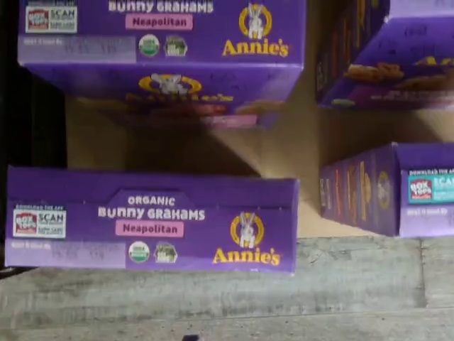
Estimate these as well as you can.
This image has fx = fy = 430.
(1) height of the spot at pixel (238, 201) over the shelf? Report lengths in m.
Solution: 0.204 metres
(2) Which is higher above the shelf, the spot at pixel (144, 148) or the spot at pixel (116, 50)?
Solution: The spot at pixel (116, 50)
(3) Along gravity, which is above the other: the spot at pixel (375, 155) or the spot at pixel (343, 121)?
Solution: The spot at pixel (375, 155)
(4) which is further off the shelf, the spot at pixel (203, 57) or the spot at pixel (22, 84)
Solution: The spot at pixel (203, 57)
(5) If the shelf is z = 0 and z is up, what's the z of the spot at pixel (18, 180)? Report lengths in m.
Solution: 0.204 metres
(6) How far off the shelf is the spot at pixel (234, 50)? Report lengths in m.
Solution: 0.201 metres
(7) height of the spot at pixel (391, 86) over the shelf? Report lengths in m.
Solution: 0.085 metres
